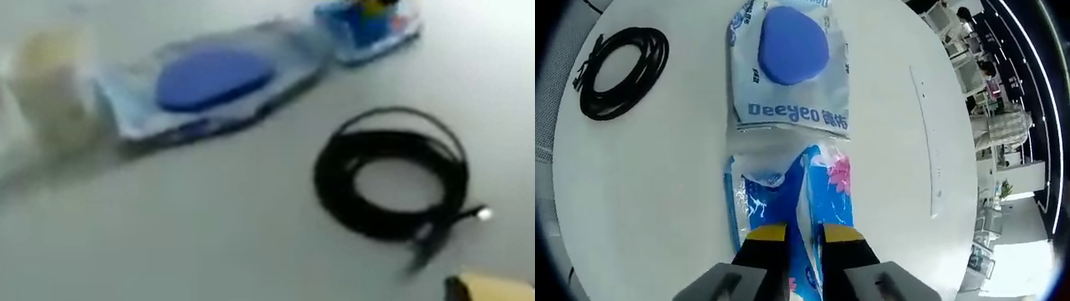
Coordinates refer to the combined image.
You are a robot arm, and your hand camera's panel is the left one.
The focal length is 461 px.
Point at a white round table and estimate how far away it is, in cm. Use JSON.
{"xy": [151, 293], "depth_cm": 24.7}
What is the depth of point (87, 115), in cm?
34.7
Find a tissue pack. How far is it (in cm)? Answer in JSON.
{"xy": [371, 27], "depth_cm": 46.2}
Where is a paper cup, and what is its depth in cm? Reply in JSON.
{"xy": [55, 87], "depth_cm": 31.3}
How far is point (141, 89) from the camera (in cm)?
40.3
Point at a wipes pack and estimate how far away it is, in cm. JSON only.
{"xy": [204, 82], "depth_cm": 40.2}
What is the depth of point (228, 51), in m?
0.44
